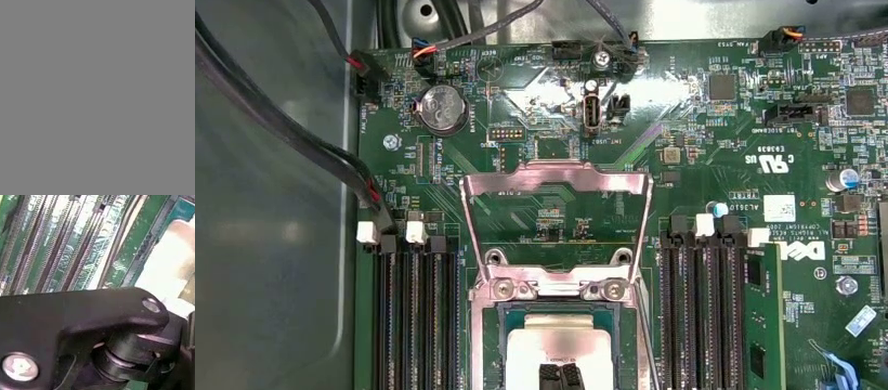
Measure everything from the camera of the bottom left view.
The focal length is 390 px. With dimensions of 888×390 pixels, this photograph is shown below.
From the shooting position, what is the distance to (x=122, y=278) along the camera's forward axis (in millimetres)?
175

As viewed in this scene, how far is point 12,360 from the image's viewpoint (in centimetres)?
7.7

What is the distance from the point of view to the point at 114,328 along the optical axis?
0.105 meters

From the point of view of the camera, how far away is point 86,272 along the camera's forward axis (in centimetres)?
17.7

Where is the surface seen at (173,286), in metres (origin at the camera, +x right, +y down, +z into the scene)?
(0.033, -0.003, 0.167)

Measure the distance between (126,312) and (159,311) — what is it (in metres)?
0.014

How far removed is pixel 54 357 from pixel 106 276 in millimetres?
96

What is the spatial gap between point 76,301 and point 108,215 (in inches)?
2.69

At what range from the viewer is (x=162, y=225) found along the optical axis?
0.520 ft

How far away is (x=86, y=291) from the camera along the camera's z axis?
110 mm

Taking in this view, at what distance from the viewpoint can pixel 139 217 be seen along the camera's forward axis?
16.1cm

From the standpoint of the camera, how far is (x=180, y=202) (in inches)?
5.99

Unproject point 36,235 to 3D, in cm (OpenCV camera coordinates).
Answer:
(-2.4, -2.3, 17.0)

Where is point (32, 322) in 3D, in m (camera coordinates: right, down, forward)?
(-0.014, 0.007, 0.090)

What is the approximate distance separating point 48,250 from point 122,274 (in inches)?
1.28

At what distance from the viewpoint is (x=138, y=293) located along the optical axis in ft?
0.396

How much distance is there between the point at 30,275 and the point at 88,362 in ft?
0.244
